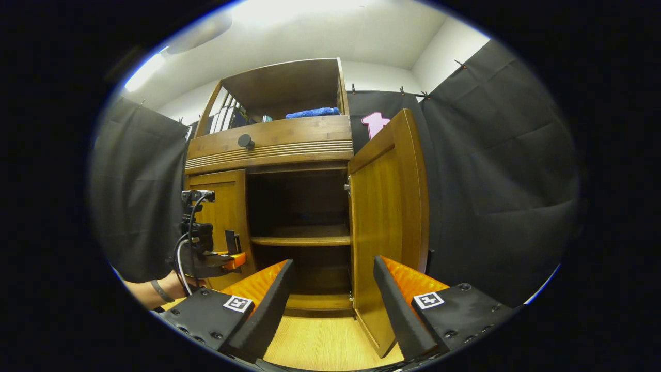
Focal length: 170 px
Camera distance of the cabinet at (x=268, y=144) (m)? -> 0.39 m
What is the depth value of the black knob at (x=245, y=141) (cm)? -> 35 cm
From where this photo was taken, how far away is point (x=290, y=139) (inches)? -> 16 in
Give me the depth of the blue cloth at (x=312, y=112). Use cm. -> 44 cm
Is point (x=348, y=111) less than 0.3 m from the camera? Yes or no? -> No
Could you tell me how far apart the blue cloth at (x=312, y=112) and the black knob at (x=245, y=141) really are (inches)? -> 8 in
